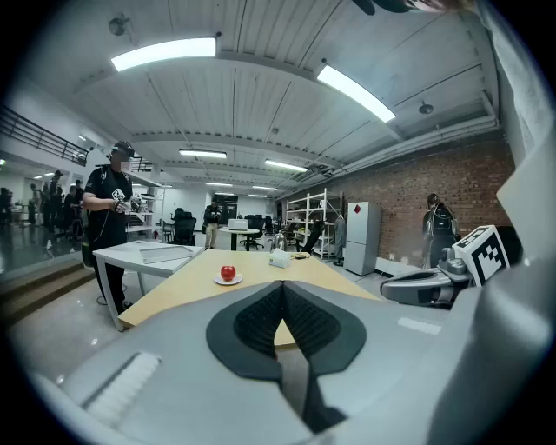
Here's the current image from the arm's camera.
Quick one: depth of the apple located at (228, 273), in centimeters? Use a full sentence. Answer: The camera is separated from the apple located at (228, 273) by 59.7 centimeters.
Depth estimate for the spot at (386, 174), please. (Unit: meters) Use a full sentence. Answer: From where the picture was taken, the spot at (386, 174) is about 2.362 meters away.
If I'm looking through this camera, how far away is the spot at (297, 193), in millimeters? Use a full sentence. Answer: The spot at (297, 193) is at a depth of 5837 millimeters.
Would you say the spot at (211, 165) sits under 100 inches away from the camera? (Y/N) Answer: N.
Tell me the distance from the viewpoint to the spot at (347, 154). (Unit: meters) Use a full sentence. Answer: Seen from the camera, the spot at (347, 154) lies at a depth of 3.032 meters.
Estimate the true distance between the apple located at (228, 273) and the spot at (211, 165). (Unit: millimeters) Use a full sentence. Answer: As the crow flies, the apple located at (228, 273) to the spot at (211, 165) is 4733 millimeters.
